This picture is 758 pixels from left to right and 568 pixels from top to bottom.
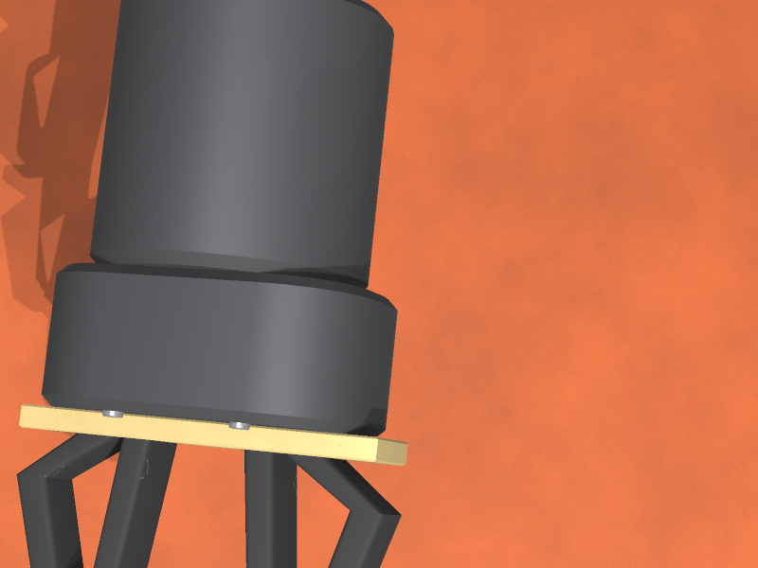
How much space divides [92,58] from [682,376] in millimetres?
297

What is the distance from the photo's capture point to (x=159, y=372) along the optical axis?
412mm

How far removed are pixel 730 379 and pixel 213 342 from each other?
1.320ft

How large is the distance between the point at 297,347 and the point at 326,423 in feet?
0.06

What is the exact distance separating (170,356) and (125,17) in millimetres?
88

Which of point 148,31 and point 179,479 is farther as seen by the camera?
point 179,479

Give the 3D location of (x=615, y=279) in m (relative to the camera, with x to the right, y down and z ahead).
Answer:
(0.105, -0.002, 0.763)

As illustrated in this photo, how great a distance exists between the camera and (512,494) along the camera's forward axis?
29.48 inches

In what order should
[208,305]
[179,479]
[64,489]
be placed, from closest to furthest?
[208,305]
[64,489]
[179,479]

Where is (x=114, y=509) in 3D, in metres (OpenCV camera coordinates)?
(-0.067, 0.057, 0.433)

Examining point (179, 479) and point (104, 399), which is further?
point (179, 479)

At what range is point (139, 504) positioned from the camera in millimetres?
435

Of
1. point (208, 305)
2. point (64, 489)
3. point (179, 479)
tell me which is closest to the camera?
point (208, 305)

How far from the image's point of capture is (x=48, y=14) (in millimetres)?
766

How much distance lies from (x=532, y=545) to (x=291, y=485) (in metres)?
0.33

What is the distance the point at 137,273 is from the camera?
41.8 centimetres

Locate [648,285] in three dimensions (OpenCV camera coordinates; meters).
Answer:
(0.120, 0.001, 0.763)

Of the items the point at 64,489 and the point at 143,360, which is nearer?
the point at 143,360

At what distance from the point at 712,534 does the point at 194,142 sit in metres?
0.41

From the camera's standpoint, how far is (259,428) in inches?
16.57

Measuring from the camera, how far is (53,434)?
0.74 m

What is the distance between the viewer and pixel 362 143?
42.8 centimetres

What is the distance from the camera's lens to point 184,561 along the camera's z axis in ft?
2.42
